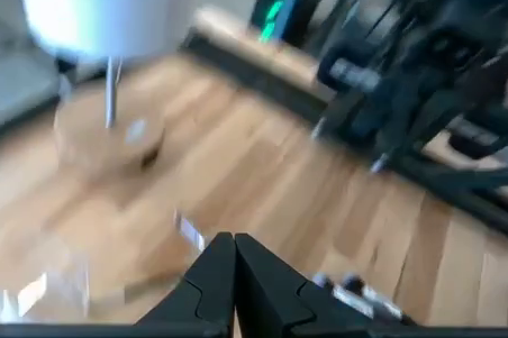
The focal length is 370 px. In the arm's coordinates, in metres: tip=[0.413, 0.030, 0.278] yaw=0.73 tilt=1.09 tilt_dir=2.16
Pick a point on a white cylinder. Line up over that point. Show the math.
White cylinder: pixel (124, 21)
Going straight down, the gripper lands: below the picture
Offset right in the picture ≈ -0.066 m
Offset up in the picture ≈ 0.249 m
Picture right, in the arm's axes = (cos(yaw), sin(yaw)) = (cos(0.73), sin(0.73)) = (0.745, 0.667)
Picture up, in the arm's axes = (-sin(yaw), cos(yaw)) = (-0.667, 0.745)
Move = offset right * picture right + offset up * picture up = -0.066 * (0.745, 0.667) + 0.249 * (-0.667, 0.745) = (-0.215, 0.141) m
Target = tip + move = (0.413, 0.030) + (-0.215, 0.141) = (0.198, 0.171) m
Distance to move = sqrt((-0.215)^2 + 0.141^2) = 0.257 m
Lined up before the move (within 0.02 m)? 0.257 >= 0.02, so no
